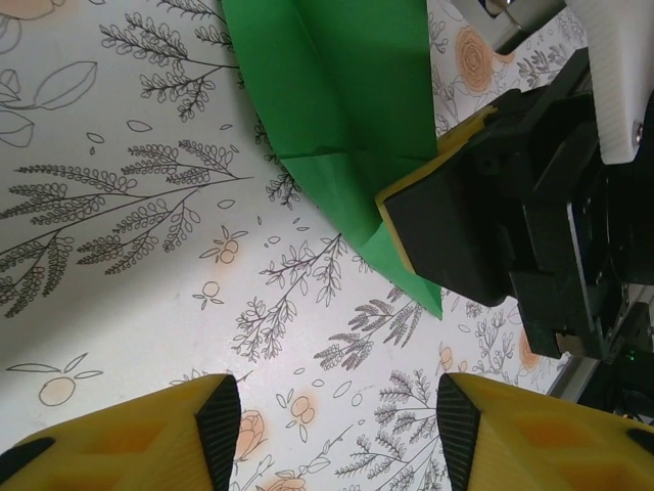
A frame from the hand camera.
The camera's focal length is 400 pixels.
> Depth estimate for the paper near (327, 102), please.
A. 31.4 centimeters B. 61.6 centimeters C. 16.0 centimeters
C
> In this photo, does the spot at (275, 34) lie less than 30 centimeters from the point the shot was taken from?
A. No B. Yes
B
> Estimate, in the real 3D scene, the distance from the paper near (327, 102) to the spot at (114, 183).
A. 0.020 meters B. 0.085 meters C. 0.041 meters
B
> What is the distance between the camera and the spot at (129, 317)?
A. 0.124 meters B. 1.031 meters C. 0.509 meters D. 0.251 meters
A
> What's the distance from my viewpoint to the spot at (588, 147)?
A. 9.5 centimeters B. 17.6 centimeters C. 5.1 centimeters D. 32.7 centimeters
A
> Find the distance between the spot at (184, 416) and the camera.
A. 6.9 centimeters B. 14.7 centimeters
A
